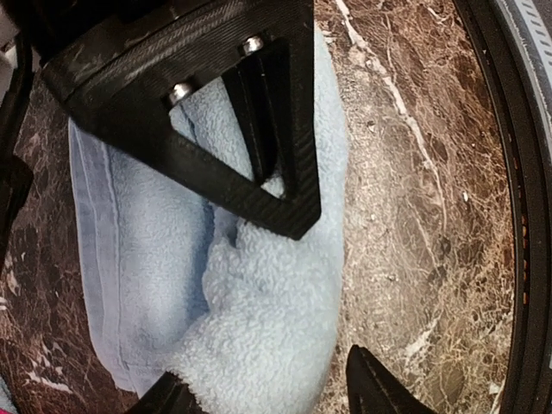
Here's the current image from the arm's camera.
the towel near column 181, row 310 observed depth = 5 inches
